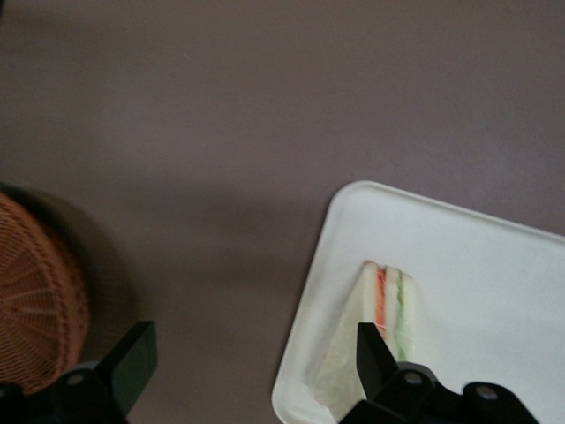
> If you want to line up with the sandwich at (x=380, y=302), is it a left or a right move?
right
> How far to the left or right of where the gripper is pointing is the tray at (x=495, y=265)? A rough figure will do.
right by 8 in
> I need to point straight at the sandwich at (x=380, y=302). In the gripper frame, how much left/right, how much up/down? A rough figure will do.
right by 4 in, down by 2 in
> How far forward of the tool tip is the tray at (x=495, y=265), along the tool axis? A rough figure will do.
6 in
